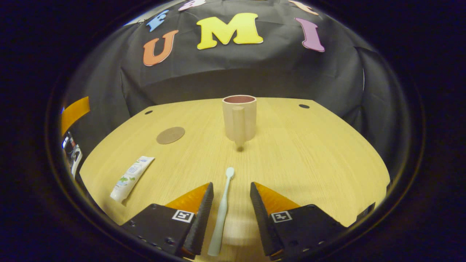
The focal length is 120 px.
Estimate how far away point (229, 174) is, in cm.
17.5
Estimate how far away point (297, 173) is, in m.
0.169
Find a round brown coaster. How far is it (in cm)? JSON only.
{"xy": [173, 133], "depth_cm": 31.5}
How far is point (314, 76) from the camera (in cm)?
45.7
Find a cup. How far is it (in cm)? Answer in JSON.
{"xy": [240, 104], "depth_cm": 20.8}
